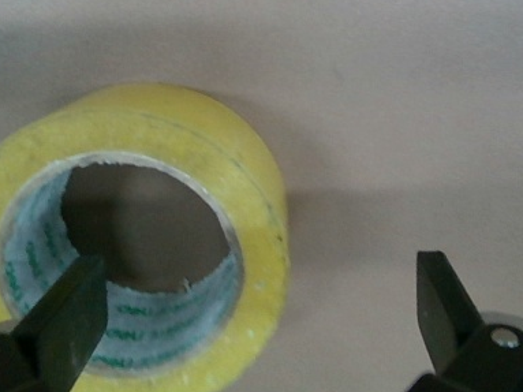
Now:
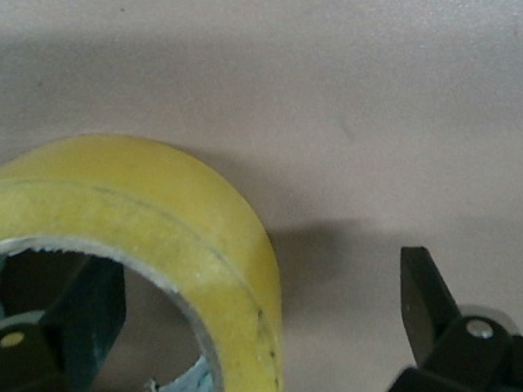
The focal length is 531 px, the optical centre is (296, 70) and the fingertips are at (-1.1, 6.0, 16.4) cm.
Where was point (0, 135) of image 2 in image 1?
[57, 84]
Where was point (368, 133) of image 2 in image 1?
[355, 76]
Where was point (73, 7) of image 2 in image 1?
out of view
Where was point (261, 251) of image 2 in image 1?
[269, 166]
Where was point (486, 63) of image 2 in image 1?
[451, 15]
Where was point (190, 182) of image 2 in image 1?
[212, 114]
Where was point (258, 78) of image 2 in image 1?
[264, 33]
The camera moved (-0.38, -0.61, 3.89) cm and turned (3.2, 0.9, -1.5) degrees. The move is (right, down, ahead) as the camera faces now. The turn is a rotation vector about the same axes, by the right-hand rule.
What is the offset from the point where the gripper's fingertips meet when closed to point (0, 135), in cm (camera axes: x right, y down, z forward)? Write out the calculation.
In image 1: (57, 84)
Lens distortion: small
Corrected for the turn = (57, 84) rotated by (-3.2, -0.9, 1.5) degrees = (46, 108)
Parallax in x = 46 - 0 = 46 px
Pixels from centre = 46 - 296 = -250 px
Depth = (focal length * move right - pixels from centre * move ahead) / parallax = (531 * (-0.38) - (-250) * 3.89) / 46 = (-201.78 - (-972.5)) / 46 = 770.72 / 46 = 16.8 cm
Right of the camera = (x - centre x) * depth / focal length = (0 - 296) * 16.8 / 531 = -9.4 cm
Down from the camera = (y - centre y) * depth / focal length = (135 - 70) * 16.8 / 531 = 2.1 cm
From the fingertips = (right, down, depth) - fingertips = (-9.4, 2.1, 16.8) - (-1.1, 6.0, 16.4) = (-8.3, -3.9, 0.4) cm
Would the fingertips close on that exact spot? no
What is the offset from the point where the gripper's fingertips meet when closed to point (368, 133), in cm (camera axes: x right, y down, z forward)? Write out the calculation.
In image 1: (355, 76)
Lens distortion: small
Corrected for the turn = (355, 76) rotated by (-3.2, -0.9, 1.5) degrees = (346, 107)
Parallax in y = 107 - 133 = -26 px
Pixels from centre = 107 - 70 = 37 px
Depth = (focal length * move down - pixels from centre * move ahead) / parallax = (531 * (-0.61) - 37 * 3.89) / (-26) = (-323.91 - 143.93) / (-26) = -467.84 / (-26) = 18.0 cm
Right of the camera = (x - centre x) * depth / focal length = (368 - 296) * 18.0 / 531 = 2.4 cm
Down from the camera = (y - centre y) * depth / focal length = (133 - 70) * 18.0 / 531 = 2.1 cm
From the fingertips = (right, down, depth) - fingertips = (2.4, 2.1, 18.0) - (-1.1, 6.0, 16.4) = (3.5, -3.9, 1.6) cm
Would the fingertips close on that exact spot? no
